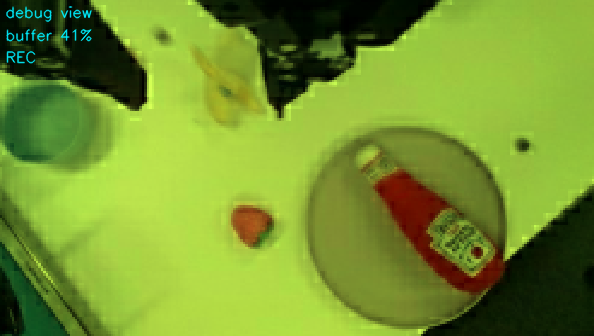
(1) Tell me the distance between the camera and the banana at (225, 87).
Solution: It's roughly 23.1 in from the lens.
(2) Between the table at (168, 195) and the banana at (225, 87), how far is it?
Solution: It's about 6.4 in.
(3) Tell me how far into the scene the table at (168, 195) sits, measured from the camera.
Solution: The depth is 23.3 in.
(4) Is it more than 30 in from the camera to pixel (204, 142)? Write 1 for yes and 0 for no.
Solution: 0
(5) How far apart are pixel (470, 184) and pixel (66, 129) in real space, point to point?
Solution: Roughly 20.9 in.
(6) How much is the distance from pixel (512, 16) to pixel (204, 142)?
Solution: roughly 17.0 in
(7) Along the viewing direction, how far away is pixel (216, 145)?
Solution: Estimated at 23.2 in.
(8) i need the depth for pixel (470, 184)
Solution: Pixel (470, 184) sits about 23.0 in away.
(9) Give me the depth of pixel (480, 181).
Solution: Roughly 22.9 in from the viewpoint.
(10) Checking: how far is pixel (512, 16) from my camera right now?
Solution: Maybe 23.1 in.
